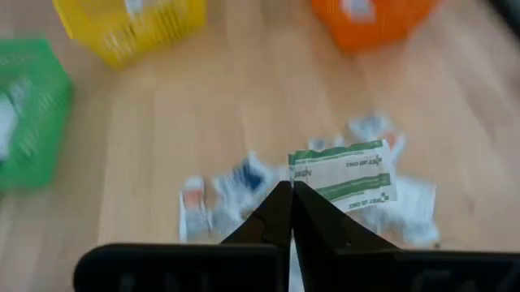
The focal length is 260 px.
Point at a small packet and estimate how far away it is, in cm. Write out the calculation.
Pixel: (193, 215)
Edges: (194, 177), (194, 238)
Size in the image = 238 - 177 = 61 px
Physical size: about 5.4 cm
Distance = focal length * physical size / size in the image = 260 * 5.4 / 61 = 23.0 cm
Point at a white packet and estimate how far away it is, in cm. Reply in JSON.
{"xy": [405, 215], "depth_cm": 22.3}
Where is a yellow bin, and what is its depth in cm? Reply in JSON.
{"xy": [125, 27], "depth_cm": 27.3}
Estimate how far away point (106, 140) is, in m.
0.271
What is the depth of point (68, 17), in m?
0.284
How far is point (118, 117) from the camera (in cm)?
28.3
